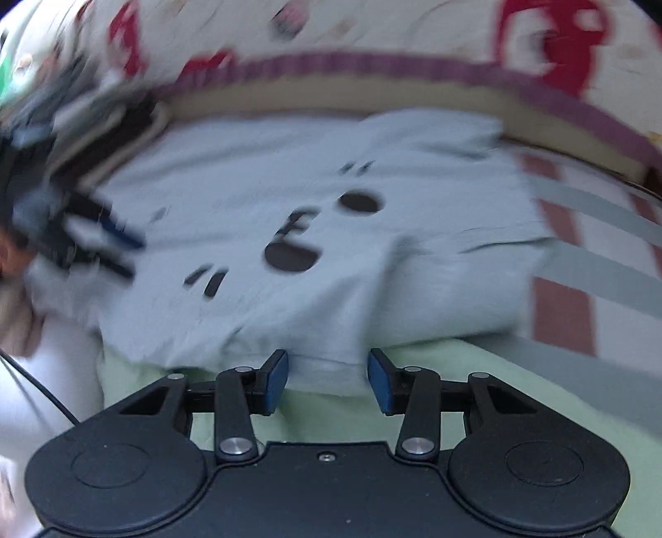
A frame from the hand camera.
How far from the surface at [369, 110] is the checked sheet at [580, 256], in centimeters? 41.7cm
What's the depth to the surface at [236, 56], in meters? 0.484m
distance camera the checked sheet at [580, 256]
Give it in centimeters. 26.2cm
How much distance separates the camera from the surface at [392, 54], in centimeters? 38.4cm
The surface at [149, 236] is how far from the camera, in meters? 0.378m
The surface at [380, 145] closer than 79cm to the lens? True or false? true
